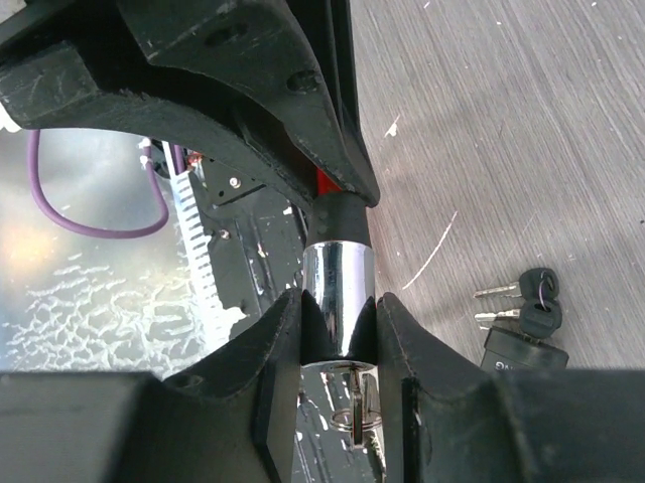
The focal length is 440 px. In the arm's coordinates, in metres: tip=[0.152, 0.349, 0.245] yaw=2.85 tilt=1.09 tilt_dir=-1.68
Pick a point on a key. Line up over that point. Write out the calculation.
Key: pixel (538, 281)
Going straight down, the gripper lands at: (338, 299)
Error right in the image ≈ 0.081 m
Error up in the image ≈ 0.024 m
Image right, in the arm's axes = (cos(yaw), sin(yaw)) = (cos(2.85), sin(2.85)) = (-0.958, 0.287)
Image up, in the arm's axes = (-sin(yaw), cos(yaw)) = (-0.287, -0.958)
Move = error right × image right + error up × image up = 0.081 × (-0.958, 0.287) + 0.024 × (-0.287, -0.958) = (-0.084, 0.000) m
Target = tip + move = (0.152, 0.349) + (-0.084, 0.000) = (0.068, 0.349) m
Length of the move = √((-0.084)² + 0.000²) = 0.084 m
Lined up before the move (within 0.02 m)? 0.084 ≥ 0.02, so no
